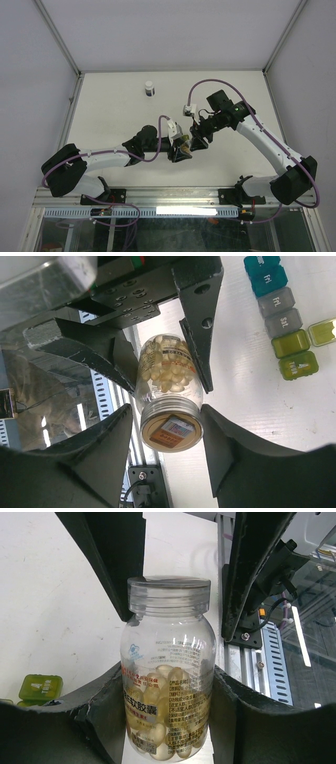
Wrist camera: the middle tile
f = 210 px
Tell the distance of the fingers tips to the pills located at (168, 368).
2.9 centimeters.
Does the TCP fall short of the containers located at (284, 313) after 10 centimeters along its heading?
Yep.
Tell me the sideways offset of the containers located at (284, 313) relative to the end effector.
14.8 centimeters to the right.
